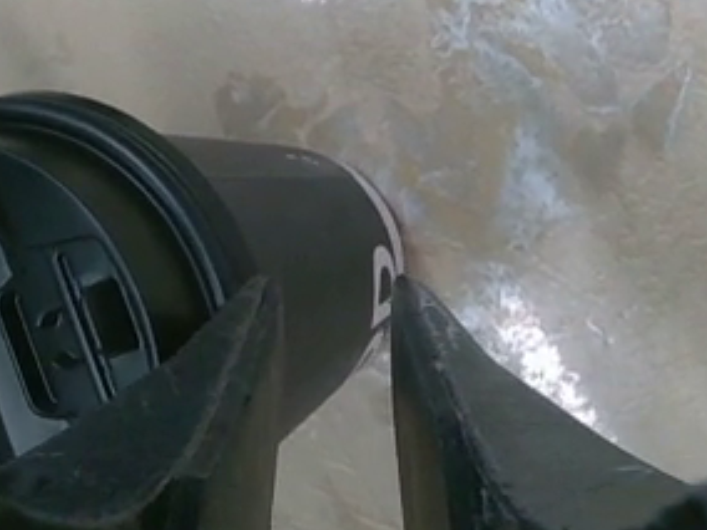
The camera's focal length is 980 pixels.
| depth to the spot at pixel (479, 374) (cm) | 10 |
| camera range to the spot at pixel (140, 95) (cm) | 28 |
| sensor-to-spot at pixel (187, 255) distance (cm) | 15 |
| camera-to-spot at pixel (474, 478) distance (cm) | 8 |
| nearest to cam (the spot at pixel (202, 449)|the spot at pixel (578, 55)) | spot at pixel (202, 449) |
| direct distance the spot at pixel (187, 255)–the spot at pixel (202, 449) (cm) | 7 |
